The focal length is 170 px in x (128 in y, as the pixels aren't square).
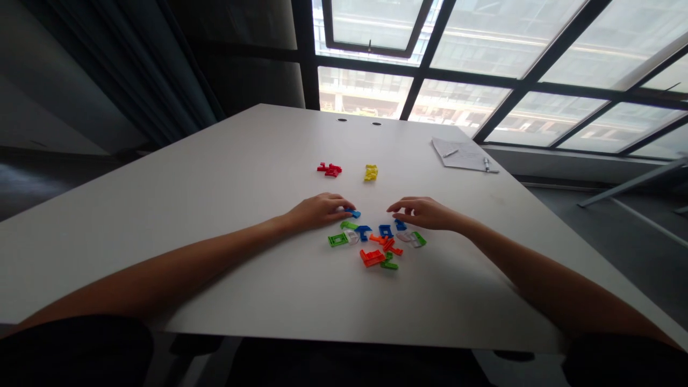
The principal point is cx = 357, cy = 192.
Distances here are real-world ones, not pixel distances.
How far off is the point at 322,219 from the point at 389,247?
0.157 m

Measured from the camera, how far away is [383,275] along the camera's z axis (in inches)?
11.97

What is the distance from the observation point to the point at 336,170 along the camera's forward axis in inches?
20.49

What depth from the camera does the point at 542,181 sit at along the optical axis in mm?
1895

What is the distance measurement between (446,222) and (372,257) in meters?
0.161

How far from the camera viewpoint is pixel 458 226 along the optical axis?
0.300m

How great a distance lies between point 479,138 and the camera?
1680 millimetres

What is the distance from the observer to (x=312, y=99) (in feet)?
4.585

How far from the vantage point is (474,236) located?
0.955ft

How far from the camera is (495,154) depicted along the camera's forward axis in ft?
5.242

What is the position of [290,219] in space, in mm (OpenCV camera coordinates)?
(-126, 67, 316)

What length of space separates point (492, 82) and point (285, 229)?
1909mm

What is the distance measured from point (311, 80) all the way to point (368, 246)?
1.678 metres

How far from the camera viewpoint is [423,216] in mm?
328

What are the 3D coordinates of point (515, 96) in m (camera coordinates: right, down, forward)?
(1.265, -1.029, 1.347)

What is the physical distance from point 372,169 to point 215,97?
1.740m

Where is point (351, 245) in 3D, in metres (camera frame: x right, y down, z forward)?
(-0.012, 0.140, 0.339)
